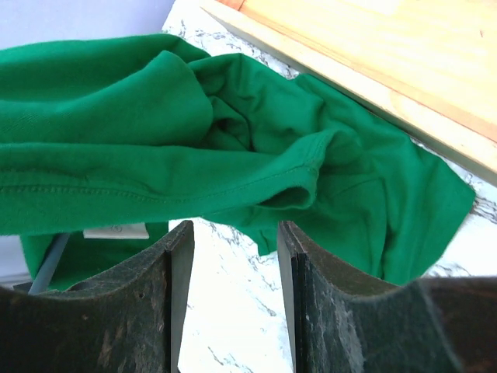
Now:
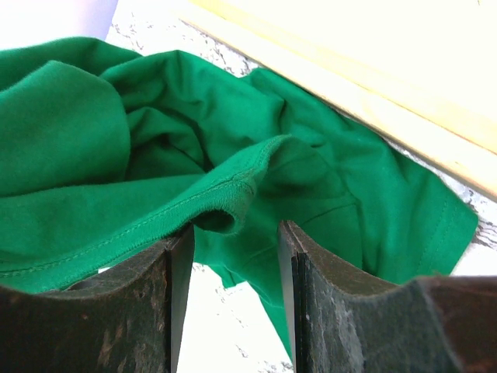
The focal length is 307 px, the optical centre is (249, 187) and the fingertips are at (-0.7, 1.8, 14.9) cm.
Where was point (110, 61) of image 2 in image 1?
[186, 57]
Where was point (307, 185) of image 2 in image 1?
[343, 165]
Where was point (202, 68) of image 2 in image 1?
[259, 70]
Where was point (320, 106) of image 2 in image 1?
[355, 105]
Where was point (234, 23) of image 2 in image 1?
[287, 37]
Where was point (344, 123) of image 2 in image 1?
[373, 119]
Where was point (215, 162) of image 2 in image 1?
[259, 148]
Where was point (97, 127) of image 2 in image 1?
[193, 104]
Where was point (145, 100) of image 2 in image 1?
[211, 91]
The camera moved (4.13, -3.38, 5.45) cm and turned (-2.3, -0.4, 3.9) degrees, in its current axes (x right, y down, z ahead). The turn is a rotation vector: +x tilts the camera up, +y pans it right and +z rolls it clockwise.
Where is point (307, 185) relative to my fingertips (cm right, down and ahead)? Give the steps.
Same point in image 1: (343, 165)
Lens distortion: small
Corrected for the turn = (343, 165) rotated by (2.3, 0.4, -3.9) degrees = (344, 146)
Disparity in y = 146 - 185 = -39 px
Pixels from centre = 146 - 187 = -41 px
Depth = (focal length × move down - pixels from centre × move ahead) / disparity = (307 × (-3.38) - (-41) × 5.45) / (-39) = (-1037.66 - (-223.45)) / (-39) = -814.21 / (-39) = 20.9 cm
Right of the camera = (x - centre x) × depth / focal length = (307 - 249) × 20.9 / 307 = 3.9 cm
Down from the camera = (y - centre y) × depth / focal length = (185 - 187) × 20.9 / 307 = -0.1 cm
From the fingertips = (right, down, depth) - fingertips = (3.9, -0.1, 20.9) - (-0.7, 1.8, 14.9) = (4.6, -1.9, 6.0) cm
If I closed now, would that point be between the fingertips? no
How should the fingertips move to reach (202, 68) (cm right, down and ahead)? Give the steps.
Same point in image 1: (259, 70)
Lens distortion: small
Corrected for the turn = (259, 70) rotated by (2.3, 0.4, -3.9) degrees = (253, 55)
Disparity in x = 253 - 202 = 51 px
Pixels from centre = 253 - 249 = 4 px
Depth = (focal length × move right - pixels from centre × move ahead) / disparity = (307 × 4.13 - 4 × 5.45) / 51 = (1267.91 - 21.8) / 51 = 1246.11 / 51 = 24.4 cm
Right of the camera = (x - centre x) × depth / focal length = (202 - 249) × 24.4 / 307 = -3.7 cm
Down from the camera = (y - centre y) × depth / focal length = (68 - 187) × 24.4 / 307 = -9.5 cm
From the fingertips = (right, down, depth) - fingertips = (-3.7, -9.5, 24.4) - (-0.7, 1.8, 14.9) = (-3.0, -11.3, 9.5) cm
If I closed now, would that point be between the fingertips? no
